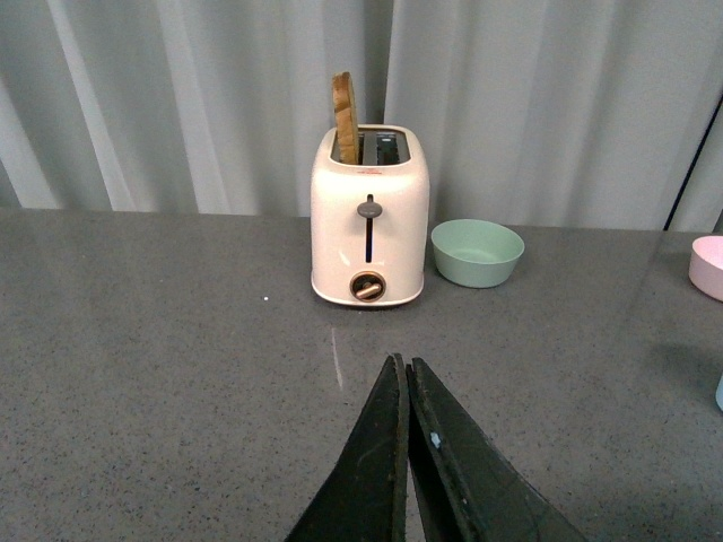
> Say whether the toaster at [369, 220] is located less than 100cm from the camera that shot this.
yes
> For this image, determine the depth of the spot at pixel [619, 121].
64.9cm
> The toaster at [369, 220] from the brown slice at [347, 102], distance?
13.4cm
